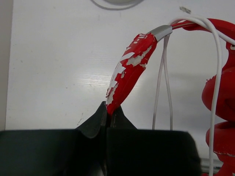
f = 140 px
### How long is the glossy headband at (129, 71) in actual size? No need to be exact.
7 cm or so.

### What's the grasp width for the glossy headband at (129, 71)? No need to be exact.
I'd estimate 2 cm.

### please estimate depth for the glossy headband at (129, 71)
No need to be exact.
About 10 cm from the camera.

### Please give distance of the glossy headband at (129, 71) from the bench at (55, 73). No need to be exact.
Best guess: 39 cm.

